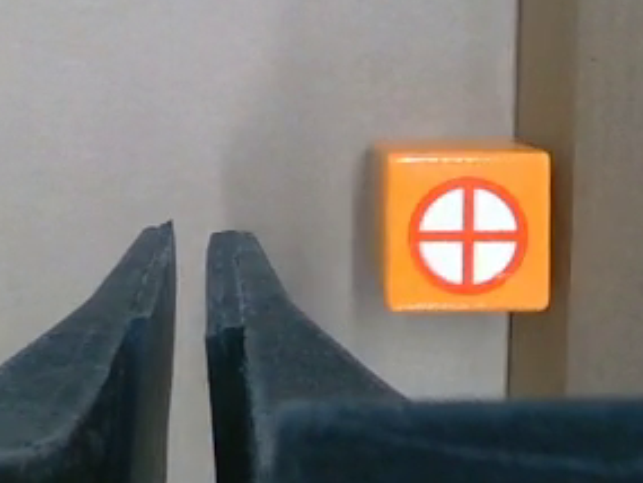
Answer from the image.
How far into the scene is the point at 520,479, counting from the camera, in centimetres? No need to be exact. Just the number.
3
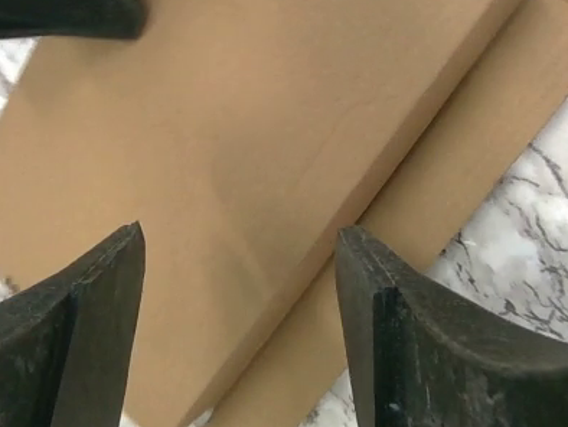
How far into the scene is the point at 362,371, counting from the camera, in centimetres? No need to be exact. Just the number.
13
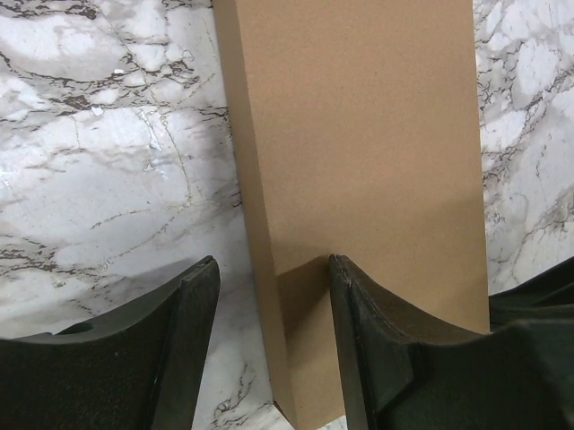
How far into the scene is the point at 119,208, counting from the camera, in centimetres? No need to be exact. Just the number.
14
